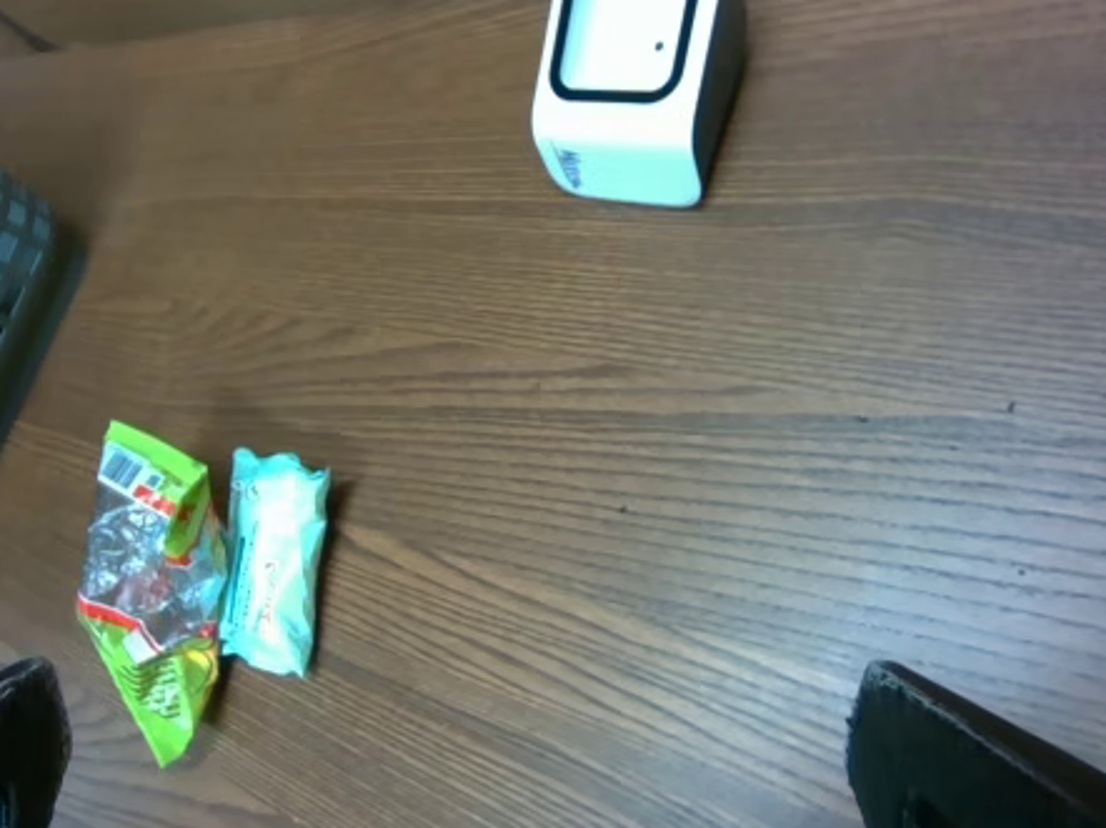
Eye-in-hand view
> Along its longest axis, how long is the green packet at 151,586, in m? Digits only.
0.17
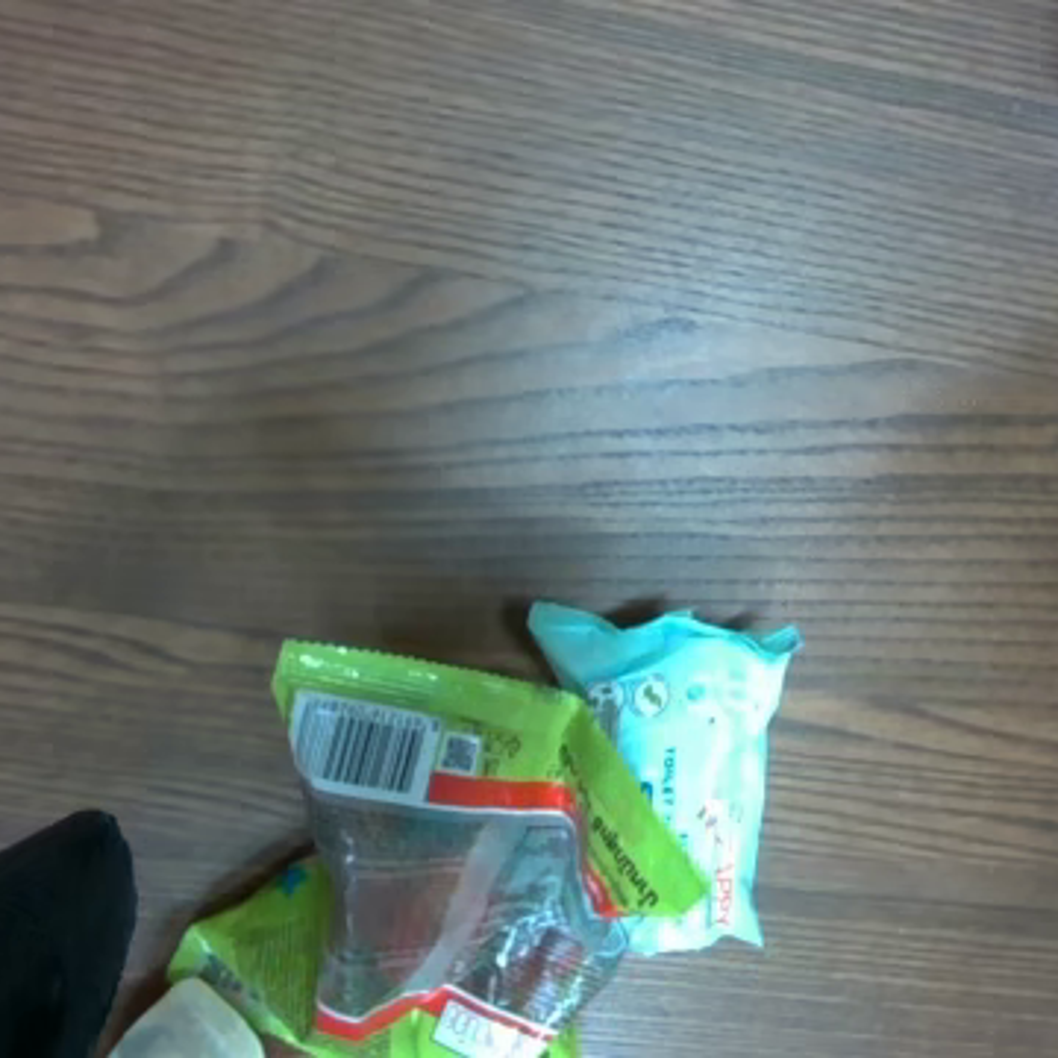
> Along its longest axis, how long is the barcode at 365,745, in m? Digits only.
0.03
